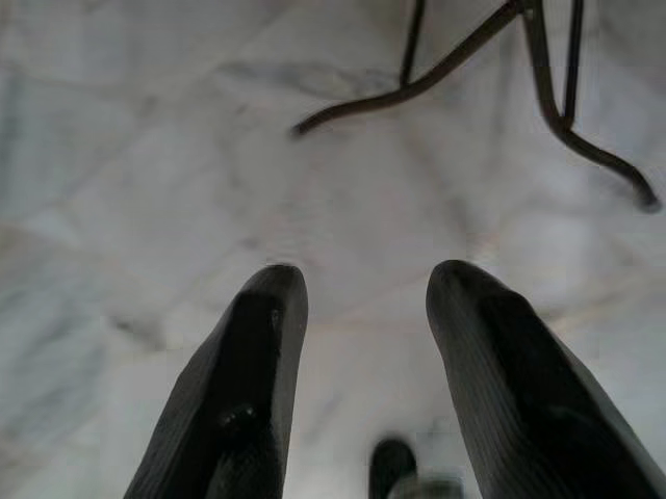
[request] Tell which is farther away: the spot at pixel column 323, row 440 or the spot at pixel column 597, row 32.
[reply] The spot at pixel column 597, row 32.
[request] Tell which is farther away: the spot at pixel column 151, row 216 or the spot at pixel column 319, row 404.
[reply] The spot at pixel column 151, row 216.
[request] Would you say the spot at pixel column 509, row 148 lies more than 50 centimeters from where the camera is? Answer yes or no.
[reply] Yes.
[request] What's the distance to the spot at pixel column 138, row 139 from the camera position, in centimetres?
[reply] About 80.7 centimeters.
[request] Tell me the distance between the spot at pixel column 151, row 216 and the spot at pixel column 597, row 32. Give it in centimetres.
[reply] About 91.4 centimeters.
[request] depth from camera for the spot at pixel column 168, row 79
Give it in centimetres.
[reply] About 82.7 centimeters.
